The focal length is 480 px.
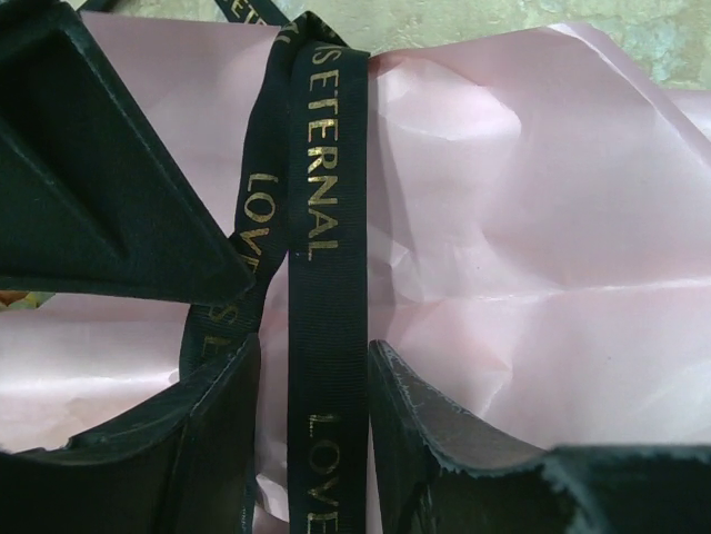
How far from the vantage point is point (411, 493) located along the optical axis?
0.236 ft

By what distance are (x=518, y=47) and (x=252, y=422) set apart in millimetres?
134

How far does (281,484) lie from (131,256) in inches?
3.12

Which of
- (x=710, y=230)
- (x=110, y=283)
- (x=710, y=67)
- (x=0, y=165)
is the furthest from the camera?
(x=710, y=67)

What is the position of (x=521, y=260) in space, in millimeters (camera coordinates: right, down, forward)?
(51, -2, 150)

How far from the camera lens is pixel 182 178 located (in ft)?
0.37

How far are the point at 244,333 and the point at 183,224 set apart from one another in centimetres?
4.2

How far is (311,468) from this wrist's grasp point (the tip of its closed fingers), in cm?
3.5

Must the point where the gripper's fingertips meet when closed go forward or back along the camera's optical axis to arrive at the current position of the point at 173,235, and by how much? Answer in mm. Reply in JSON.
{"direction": "back", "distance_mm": 29}

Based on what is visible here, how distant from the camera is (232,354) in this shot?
0.12m

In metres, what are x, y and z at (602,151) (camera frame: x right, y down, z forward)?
(0.071, -0.033, 0.140)

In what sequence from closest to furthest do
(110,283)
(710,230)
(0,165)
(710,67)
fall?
(0,165) < (110,283) < (710,230) < (710,67)

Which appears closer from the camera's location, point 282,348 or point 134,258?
point 134,258

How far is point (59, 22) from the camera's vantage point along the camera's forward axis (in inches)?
3.39

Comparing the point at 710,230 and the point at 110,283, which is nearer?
the point at 110,283

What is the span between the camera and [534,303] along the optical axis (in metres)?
0.15

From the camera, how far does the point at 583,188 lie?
0.470 ft

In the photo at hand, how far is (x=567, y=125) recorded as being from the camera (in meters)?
0.14

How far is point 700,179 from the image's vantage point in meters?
0.14

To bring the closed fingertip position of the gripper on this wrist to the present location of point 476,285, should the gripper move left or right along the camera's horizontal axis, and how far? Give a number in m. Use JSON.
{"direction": "right", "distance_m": 0.051}

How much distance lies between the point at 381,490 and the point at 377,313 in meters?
0.06

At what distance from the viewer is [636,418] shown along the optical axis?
0.14 m

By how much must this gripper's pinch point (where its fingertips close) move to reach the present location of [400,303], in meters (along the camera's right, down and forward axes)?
(0.027, -0.013, 0.008)

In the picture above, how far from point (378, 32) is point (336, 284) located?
13.4 centimetres

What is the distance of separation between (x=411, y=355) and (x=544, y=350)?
0.130 feet

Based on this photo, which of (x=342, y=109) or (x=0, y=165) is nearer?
(x=0, y=165)

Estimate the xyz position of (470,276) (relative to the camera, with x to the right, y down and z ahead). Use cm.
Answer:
(3.6, 0.3, 15.3)
